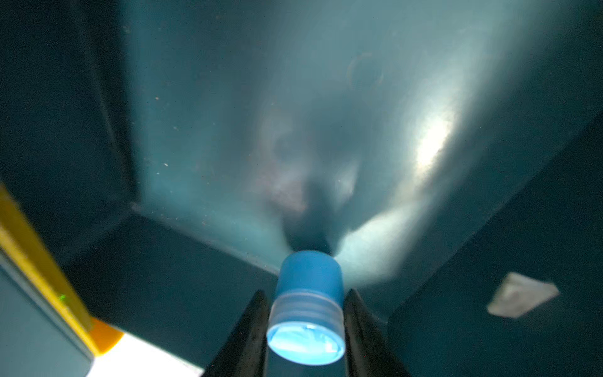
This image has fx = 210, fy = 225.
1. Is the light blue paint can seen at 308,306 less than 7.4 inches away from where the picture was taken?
yep
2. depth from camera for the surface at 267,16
75 millimeters or so.
